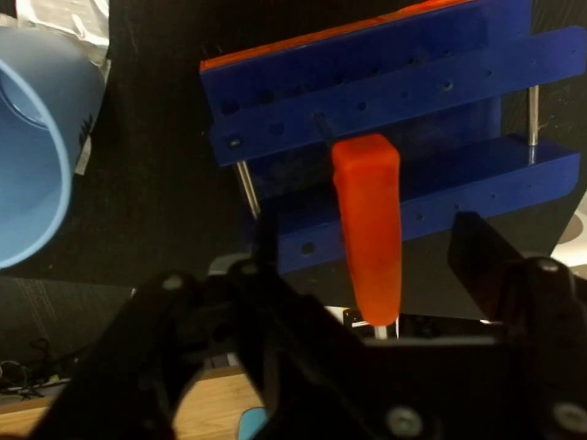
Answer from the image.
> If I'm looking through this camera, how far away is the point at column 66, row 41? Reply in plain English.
It's 0.242m away.
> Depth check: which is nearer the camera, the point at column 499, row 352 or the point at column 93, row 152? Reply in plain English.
The point at column 499, row 352, it seems.
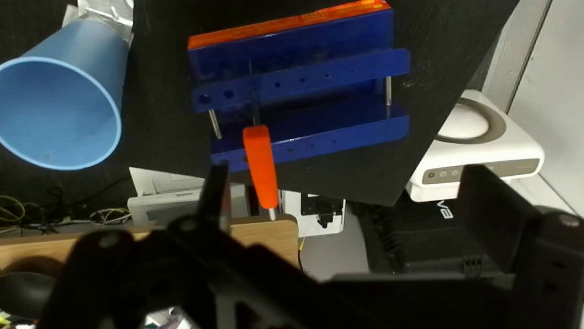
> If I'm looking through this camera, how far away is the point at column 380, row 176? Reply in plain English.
It's 0.522m away.
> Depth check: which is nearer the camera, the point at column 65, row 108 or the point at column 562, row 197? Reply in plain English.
The point at column 65, row 108, it seems.
